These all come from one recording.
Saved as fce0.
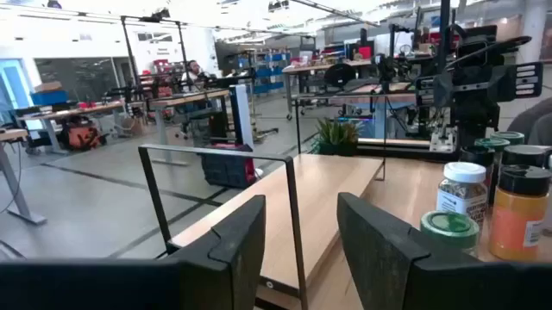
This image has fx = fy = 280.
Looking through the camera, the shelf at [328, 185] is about 48 cm away.
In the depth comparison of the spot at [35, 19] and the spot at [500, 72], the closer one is the spot at [500, 72].
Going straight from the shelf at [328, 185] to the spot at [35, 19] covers 539 cm.
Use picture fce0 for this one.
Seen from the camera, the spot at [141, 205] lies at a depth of 241 cm.
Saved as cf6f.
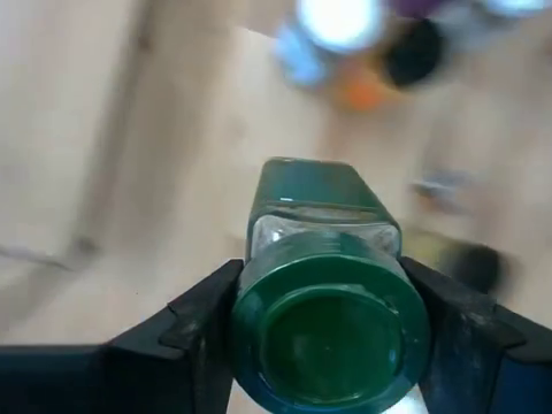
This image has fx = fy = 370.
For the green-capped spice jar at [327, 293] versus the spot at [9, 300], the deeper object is the spot at [9, 300].
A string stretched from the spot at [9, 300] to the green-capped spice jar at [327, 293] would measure 34 cm.
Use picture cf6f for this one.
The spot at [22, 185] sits 27 cm from the camera.
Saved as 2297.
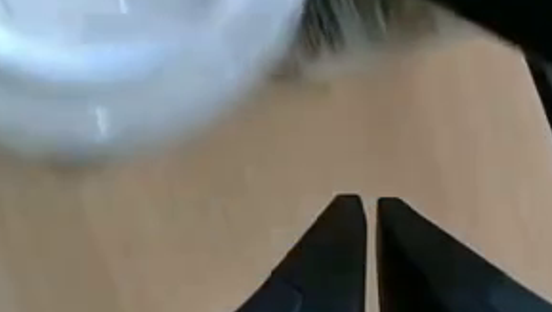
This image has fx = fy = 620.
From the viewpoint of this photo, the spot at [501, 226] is 18 cm away.
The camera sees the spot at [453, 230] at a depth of 18 cm.
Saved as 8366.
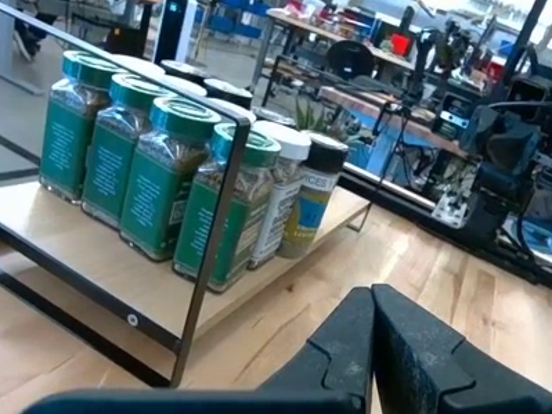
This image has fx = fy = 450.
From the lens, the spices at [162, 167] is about 30 cm away.
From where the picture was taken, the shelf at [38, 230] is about 33 cm away.
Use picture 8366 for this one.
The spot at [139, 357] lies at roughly 30 cm from the camera.
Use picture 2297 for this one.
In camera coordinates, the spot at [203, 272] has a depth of 17 cm.
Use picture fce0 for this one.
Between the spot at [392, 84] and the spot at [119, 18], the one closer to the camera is the spot at [392, 84].
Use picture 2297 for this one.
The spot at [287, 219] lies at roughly 17 cm from the camera.
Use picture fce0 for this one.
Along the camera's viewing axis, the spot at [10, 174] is 229 cm out.
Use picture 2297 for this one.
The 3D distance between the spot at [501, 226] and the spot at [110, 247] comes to 11 cm.
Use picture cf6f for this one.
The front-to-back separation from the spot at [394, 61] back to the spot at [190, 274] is 9 cm.
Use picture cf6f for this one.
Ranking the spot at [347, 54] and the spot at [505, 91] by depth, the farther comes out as the spot at [505, 91].
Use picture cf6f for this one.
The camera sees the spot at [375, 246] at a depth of 9 cm.
